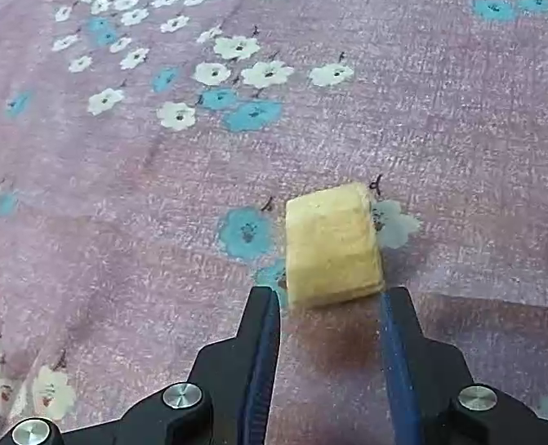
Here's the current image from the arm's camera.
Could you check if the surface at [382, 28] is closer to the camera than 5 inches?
No.
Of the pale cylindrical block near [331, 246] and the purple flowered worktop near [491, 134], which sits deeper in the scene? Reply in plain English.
Measured from the camera, the farther of the pale cylindrical block near [331, 246] and the purple flowered worktop near [491, 134] is the purple flowered worktop.
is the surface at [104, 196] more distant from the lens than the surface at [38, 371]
Yes.
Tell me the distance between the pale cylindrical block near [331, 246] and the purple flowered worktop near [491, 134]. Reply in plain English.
The Euclidean distance from the pale cylindrical block near [331, 246] to the purple flowered worktop near [491, 134] measures 3 inches.
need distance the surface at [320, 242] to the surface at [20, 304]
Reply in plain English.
Taking depth into account, the surface at [320, 242] and the surface at [20, 304] are 5 inches apart.
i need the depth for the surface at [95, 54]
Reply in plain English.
The range from the camera to the surface at [95, 54] is 12 inches.
